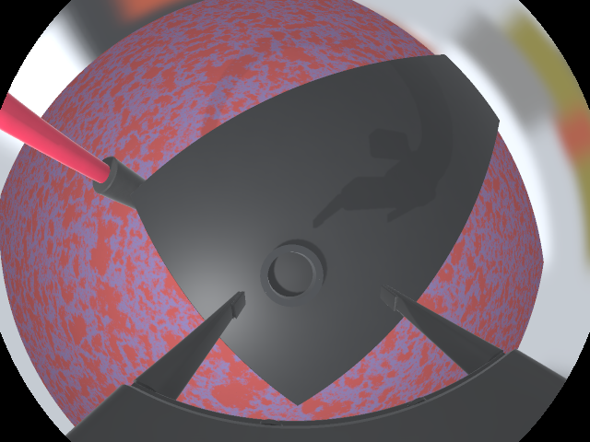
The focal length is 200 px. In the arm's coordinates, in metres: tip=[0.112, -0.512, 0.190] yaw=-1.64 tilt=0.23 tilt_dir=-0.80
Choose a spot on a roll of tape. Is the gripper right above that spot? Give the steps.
Roll of tape: at (311, 288)
Going straight down, the gripper lands at: (288, 273)
Offset right in the picture ≈ 0.035 m
Offset up in the picture ≈ -0.025 m
Picture right, in the arm's axes = (cos(yaw), sin(yaw)) = (cos(-1.64), sin(-1.64)) = (-0.069, -0.998)
Picture up, in the arm's axes = (-sin(yaw), cos(yaw)) = (0.998, -0.069)
Move = offset right × picture right + offset up × picture up = 0.035 × (-0.069, -0.998) + (-0.025) × (0.998, -0.069) = (-0.027, -0.033) m
New position = tip + move = (0.112, -0.512) + (-0.027, -0.033) = (0.085, -0.545) m
Distance to move = √((-0.027)² + (-0.033)²) = 0.043 m
Lined up (within 0.02 m)? 0.043 ≥ 0.02, so no
